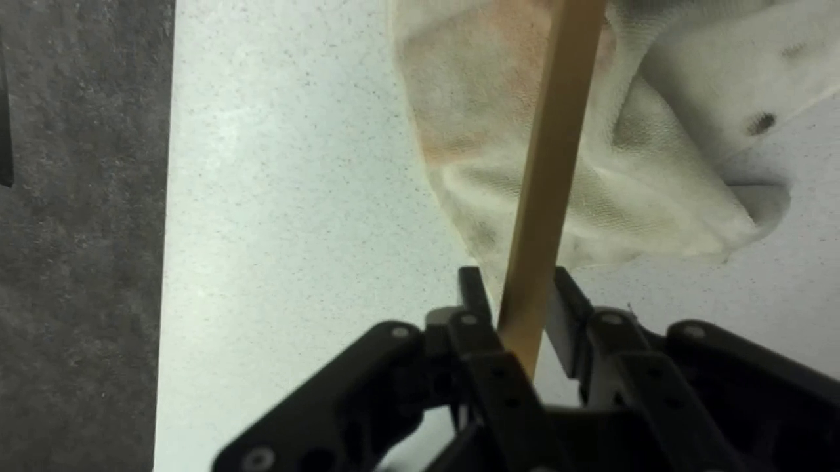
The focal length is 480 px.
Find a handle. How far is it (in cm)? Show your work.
Pixel: (551, 150)
Opposite edges: (523, 182), (569, 190)
Span in pixels = √((569 - 523)² + (190 - 182)²) = 47 px
Physical span ≈ 1.5 cm
Depth = focal length · physical span / span in pixels = 480 · 1.5 / 47 = 15.3 cm
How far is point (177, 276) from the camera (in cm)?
38.6
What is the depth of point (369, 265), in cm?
37.4
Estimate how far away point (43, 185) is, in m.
1.397
